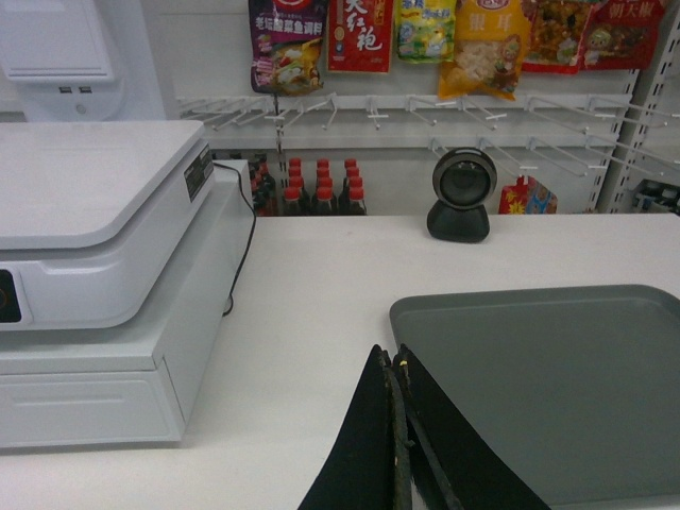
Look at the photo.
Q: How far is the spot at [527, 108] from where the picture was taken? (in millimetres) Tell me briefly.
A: The distance from the camera to the spot at [527, 108] is 1055 mm.
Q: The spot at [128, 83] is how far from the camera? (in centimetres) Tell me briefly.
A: The distance between the lens and the spot at [128, 83] is 53.2 cm.
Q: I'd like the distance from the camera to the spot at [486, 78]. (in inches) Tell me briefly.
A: The estimated depth of the spot at [486, 78] from the camera is 38.7 in.
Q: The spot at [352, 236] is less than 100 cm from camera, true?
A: yes
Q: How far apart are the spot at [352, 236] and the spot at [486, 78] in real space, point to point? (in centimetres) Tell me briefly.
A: Taking depth into account, the spot at [352, 236] and the spot at [486, 78] are 58.7 cm apart.
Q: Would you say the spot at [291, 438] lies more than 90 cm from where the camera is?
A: no
